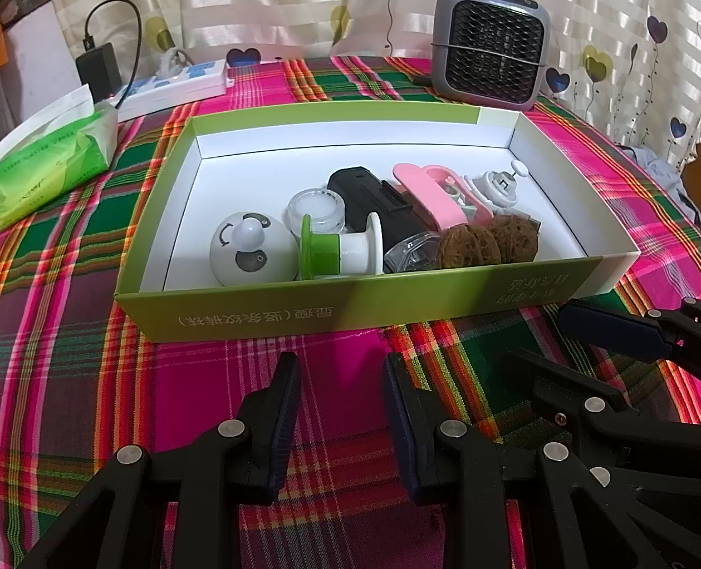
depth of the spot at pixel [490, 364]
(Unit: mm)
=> approximately 132 mm
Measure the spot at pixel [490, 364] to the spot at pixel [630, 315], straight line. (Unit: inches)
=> approximately 2.6 in
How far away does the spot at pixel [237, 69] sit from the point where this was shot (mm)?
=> approximately 372 mm
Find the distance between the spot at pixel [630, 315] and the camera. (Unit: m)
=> approximately 0.107 m
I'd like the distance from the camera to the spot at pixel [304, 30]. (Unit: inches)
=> approximately 14.1 in
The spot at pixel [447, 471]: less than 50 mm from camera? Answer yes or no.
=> no
